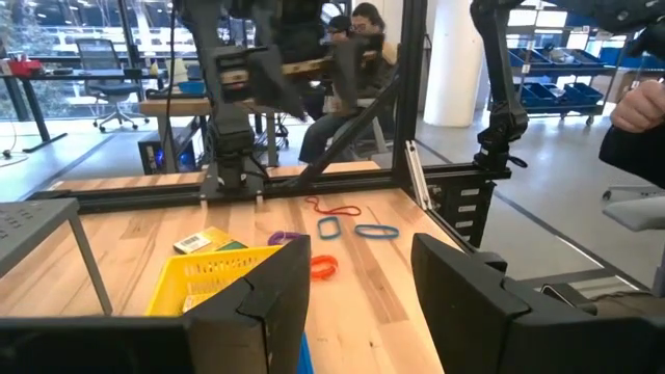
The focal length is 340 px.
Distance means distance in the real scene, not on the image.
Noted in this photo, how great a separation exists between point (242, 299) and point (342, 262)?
0.45 metres

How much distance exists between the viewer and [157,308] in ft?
1.12

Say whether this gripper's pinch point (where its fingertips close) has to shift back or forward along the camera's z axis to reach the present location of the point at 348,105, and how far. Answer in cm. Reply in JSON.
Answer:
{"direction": "forward", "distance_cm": 22.6}

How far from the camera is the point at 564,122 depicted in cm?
507.5

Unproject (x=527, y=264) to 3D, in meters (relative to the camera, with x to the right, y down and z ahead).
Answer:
(1.104, 0.426, 1.915)

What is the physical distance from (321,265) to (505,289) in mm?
433

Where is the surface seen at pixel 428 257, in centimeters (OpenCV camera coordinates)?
(2.6, 1.8, 9.2)

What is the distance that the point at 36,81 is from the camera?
3672 millimetres

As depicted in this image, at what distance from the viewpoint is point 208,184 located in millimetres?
698

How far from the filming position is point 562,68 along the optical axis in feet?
14.28

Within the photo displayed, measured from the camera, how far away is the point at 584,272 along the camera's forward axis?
183.6 cm

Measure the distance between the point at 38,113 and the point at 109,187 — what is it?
410.8 centimetres

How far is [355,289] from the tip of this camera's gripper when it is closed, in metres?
0.35

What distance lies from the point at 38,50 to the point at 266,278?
4.93 m

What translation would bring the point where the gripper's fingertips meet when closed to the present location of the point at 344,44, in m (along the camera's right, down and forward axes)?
(0.000, -0.168, 0.233)

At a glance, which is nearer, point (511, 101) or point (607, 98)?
point (511, 101)

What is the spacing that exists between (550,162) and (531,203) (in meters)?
1.18

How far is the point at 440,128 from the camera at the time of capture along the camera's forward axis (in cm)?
435.8

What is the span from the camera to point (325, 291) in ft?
1.45

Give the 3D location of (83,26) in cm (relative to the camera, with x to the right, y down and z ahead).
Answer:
(-266.9, -174.0, 353.6)

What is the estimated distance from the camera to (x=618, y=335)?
0.04 meters

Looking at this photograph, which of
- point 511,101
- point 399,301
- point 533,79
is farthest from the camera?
point 533,79

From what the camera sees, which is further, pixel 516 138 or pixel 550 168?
pixel 550 168

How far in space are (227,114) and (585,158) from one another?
4163mm

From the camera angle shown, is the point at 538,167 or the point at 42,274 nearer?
the point at 42,274

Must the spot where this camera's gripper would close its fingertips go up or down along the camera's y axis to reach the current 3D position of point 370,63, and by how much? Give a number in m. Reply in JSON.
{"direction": "up", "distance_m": 0.162}

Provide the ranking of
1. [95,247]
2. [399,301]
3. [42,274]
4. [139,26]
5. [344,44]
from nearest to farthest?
[344,44], [399,301], [42,274], [95,247], [139,26]
